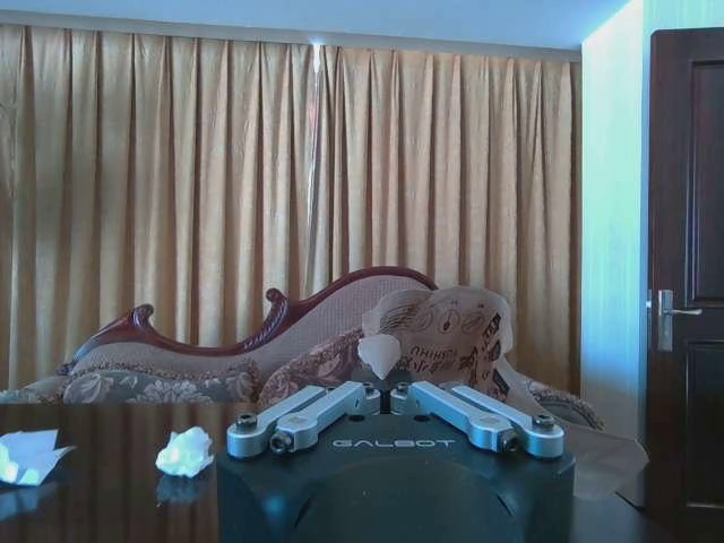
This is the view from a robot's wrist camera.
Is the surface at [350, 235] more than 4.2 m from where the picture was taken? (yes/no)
No.
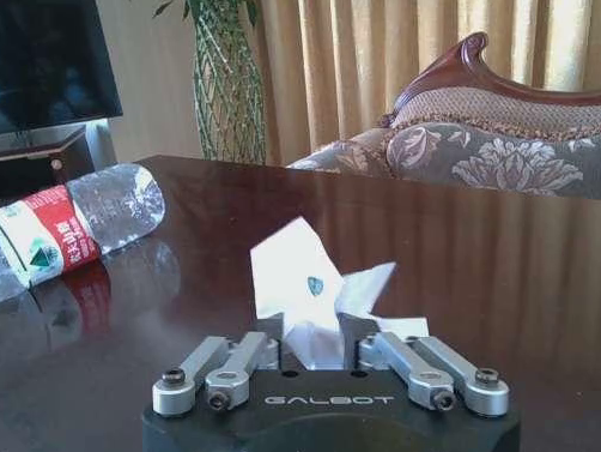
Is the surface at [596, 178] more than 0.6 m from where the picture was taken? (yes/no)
Yes.
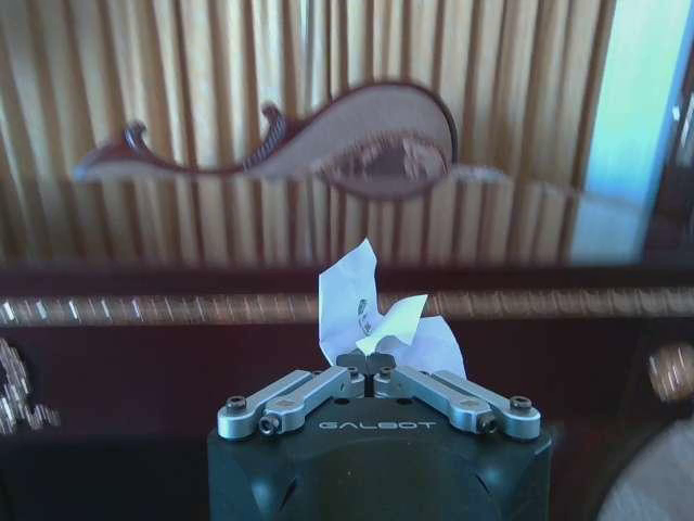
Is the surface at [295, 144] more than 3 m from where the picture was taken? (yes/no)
No.
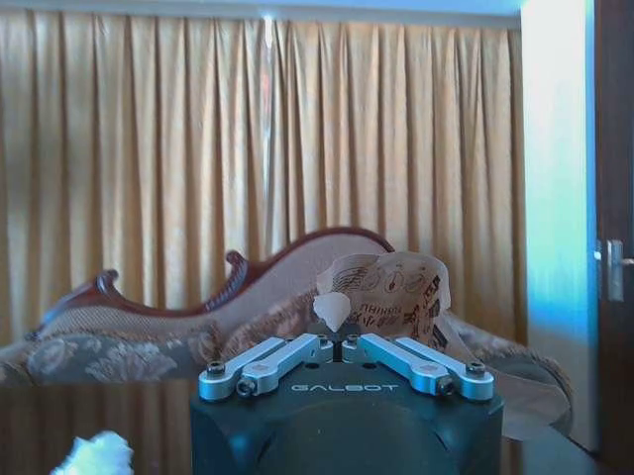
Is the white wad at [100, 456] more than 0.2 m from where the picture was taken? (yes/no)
Yes.
